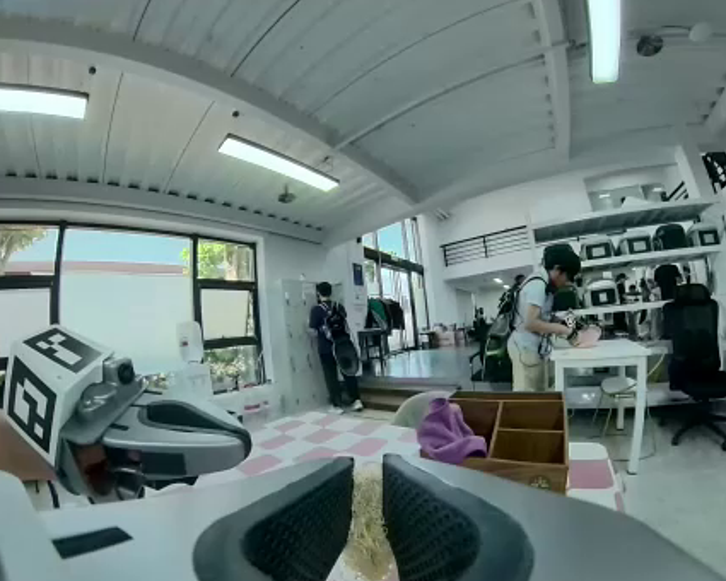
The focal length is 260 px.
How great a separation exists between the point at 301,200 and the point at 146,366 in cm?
292.1

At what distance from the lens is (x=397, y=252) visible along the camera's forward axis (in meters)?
5.711

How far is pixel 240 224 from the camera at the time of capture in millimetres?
3461

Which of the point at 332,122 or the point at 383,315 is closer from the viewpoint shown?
the point at 332,122

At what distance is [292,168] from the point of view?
88.34 inches

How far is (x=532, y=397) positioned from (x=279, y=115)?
2.375 metres

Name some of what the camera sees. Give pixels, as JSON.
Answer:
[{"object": "straw-coloured bristles", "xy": [364, 520]}]

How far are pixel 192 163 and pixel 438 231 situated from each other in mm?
5103

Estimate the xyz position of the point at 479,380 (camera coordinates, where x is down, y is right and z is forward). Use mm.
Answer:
(906, 1207, 2404)

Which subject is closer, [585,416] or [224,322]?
[585,416]

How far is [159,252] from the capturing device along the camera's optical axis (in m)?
2.860

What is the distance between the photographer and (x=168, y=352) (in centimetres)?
271.6

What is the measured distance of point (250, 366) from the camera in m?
3.593

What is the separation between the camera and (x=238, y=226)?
11.485ft

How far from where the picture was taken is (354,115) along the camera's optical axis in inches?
84.08

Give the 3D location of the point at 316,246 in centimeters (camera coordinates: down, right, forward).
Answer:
(-78.5, -82.1, 460.1)

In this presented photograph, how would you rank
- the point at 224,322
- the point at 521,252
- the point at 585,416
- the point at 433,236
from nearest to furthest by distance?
the point at 585,416 < the point at 224,322 < the point at 521,252 < the point at 433,236

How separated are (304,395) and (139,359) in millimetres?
2176
